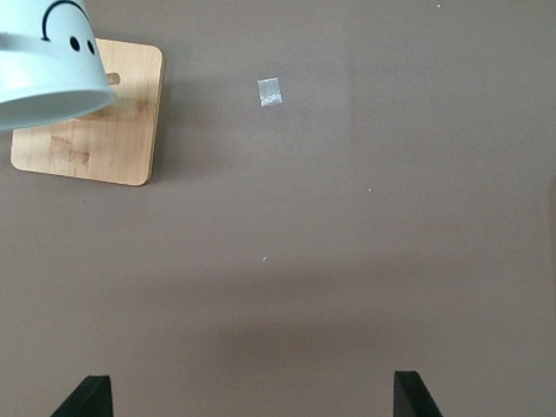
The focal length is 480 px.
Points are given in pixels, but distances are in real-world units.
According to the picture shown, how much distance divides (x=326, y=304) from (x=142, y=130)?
0.960 feet

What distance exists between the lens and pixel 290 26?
542 mm

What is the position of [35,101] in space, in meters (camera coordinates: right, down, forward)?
(-0.149, -0.065, 0.293)

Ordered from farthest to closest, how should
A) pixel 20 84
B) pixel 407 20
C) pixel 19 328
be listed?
pixel 19 328, pixel 407 20, pixel 20 84

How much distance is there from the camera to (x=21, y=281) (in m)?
0.57

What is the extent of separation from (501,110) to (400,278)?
8.93 inches

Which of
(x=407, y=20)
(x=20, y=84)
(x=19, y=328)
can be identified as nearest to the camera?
(x=20, y=84)

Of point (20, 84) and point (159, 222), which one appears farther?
point (159, 222)

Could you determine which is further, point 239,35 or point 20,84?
point 239,35

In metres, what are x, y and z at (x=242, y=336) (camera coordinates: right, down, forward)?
(-0.042, 0.151, 0.569)

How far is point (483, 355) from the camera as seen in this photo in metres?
0.57

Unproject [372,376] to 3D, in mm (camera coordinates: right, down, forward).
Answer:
(114, 201, 570)

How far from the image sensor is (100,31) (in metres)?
0.55

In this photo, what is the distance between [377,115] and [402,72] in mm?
57

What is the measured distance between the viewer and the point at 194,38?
0.55m

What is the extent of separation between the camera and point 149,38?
0.55 m

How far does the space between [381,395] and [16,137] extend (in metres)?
0.52

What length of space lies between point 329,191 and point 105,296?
11.50 inches

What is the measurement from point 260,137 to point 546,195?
0.34m

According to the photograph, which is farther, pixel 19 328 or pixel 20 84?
pixel 19 328

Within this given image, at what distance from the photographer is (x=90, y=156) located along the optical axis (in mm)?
549

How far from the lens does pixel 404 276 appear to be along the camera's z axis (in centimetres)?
56.0

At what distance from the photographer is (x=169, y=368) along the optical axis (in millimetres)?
573
